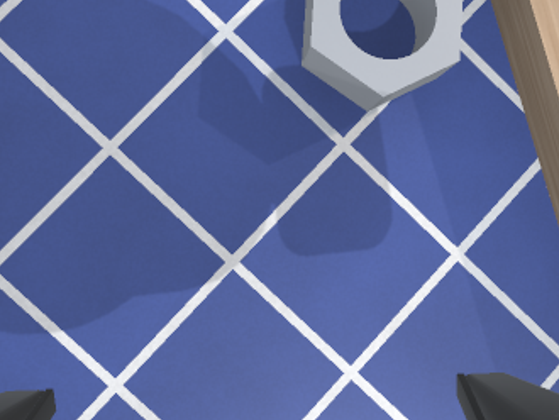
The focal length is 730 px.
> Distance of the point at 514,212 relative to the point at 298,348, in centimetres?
About 6.0 cm, straight-line.
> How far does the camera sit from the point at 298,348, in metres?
That's 0.165 m.
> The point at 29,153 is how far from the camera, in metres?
Looks like 0.162 m.
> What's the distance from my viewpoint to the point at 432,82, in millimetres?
It's 171 mm away.
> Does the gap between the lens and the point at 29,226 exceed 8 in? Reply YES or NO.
NO
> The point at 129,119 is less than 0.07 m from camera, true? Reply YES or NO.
NO
